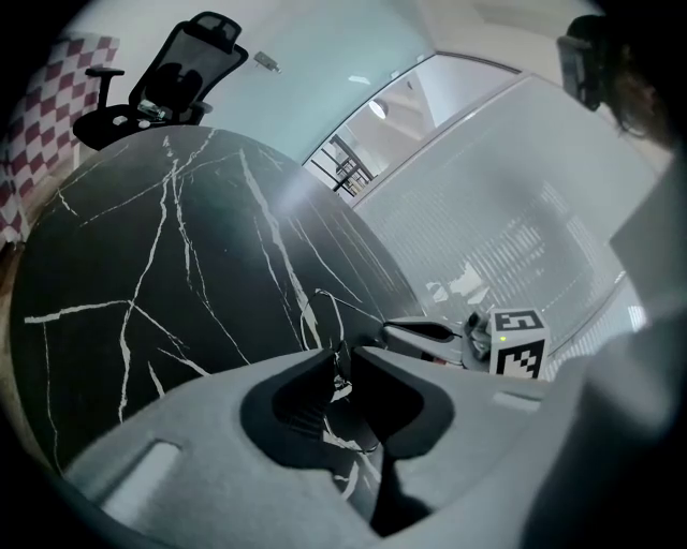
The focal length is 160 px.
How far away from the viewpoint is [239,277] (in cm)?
12.1

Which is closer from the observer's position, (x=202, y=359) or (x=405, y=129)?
(x=202, y=359)

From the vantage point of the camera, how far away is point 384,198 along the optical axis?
82.4cm

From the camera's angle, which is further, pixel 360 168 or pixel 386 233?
pixel 360 168

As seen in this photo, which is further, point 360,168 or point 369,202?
point 360,168

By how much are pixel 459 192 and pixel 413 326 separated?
2.428ft

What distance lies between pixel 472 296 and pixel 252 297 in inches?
28.50

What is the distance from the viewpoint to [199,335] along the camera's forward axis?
0.248ft

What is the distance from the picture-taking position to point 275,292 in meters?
0.141

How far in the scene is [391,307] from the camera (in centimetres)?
33.4

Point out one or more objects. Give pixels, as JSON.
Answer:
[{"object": "office chair", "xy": [176, 64]}, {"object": "glasses", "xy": [322, 320]}, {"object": "black marble table", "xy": [160, 279]}, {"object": "chequered cloth", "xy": [48, 129]}]

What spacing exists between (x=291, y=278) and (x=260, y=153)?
33.5 centimetres

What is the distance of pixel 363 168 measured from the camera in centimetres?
208.6

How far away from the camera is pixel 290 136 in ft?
3.821

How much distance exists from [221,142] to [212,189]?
173 mm

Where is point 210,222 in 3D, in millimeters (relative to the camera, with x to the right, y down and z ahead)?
(-124, -47, 124)

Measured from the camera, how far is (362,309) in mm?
239

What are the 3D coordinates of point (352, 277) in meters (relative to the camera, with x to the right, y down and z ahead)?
(0.016, 0.008, 0.278)
